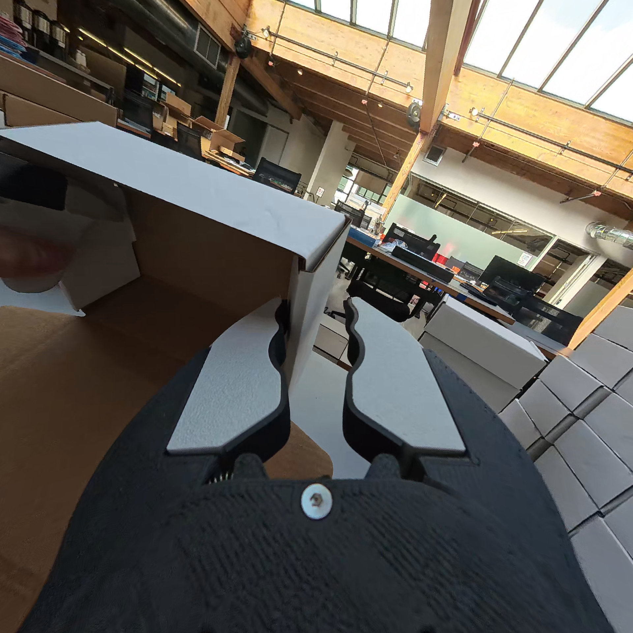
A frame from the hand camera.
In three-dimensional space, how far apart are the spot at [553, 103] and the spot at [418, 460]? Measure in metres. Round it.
7.37 m.

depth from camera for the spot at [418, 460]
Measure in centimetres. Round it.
6 cm.

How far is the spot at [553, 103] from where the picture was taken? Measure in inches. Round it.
186 in.

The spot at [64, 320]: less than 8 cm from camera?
No.

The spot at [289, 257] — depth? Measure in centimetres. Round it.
17 cm.

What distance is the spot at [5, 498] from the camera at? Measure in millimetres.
126 mm.

